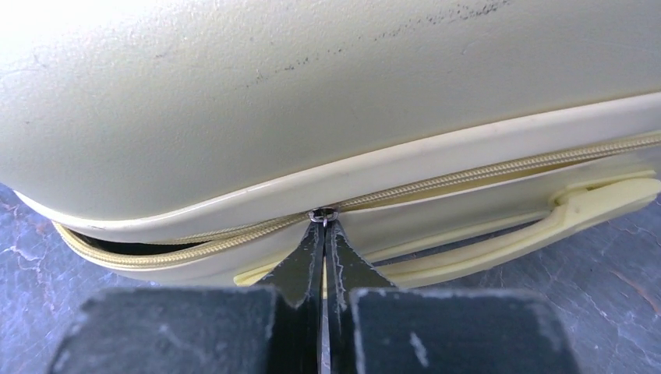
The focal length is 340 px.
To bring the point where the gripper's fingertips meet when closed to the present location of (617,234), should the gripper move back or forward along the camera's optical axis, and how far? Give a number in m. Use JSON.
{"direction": "forward", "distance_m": 0.084}

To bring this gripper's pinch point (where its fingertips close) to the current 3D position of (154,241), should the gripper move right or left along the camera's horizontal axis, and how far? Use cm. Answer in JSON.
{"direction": "left", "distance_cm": 6.6}

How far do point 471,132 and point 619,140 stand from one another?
69 millimetres

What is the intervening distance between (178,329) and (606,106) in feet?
0.457

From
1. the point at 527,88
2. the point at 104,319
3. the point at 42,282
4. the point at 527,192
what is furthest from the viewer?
the point at 42,282

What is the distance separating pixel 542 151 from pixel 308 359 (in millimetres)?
114

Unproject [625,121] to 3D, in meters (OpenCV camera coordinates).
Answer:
(0.104, -0.023, 0.117)

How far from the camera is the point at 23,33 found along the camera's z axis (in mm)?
73

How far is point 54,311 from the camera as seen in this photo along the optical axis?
268 millimetres

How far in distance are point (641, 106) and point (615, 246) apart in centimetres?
16.4

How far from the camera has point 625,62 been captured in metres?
0.099

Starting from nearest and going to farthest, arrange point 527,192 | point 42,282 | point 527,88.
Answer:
1. point 527,88
2. point 527,192
3. point 42,282

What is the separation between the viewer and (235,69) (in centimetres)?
8.3

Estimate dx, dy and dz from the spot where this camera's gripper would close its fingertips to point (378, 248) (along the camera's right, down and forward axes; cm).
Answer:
(2.8, 1.5, 2.8)

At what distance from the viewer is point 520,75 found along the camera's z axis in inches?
3.81

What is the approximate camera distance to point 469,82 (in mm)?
96

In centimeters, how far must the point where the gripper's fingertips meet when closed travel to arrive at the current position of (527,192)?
9.6

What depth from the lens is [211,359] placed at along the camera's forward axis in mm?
30

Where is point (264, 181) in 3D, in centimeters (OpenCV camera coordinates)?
(-2.2, -0.2, 11.4)

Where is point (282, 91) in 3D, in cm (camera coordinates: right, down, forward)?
(-1.2, -2.6, 8.9)

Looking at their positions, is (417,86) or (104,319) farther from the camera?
(417,86)

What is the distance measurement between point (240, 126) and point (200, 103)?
0.040ft

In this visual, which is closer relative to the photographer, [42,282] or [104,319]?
[104,319]

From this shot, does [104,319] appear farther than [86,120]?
No

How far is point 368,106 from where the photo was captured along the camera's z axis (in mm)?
98

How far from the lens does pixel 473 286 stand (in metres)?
0.231

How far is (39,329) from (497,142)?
34.5 cm
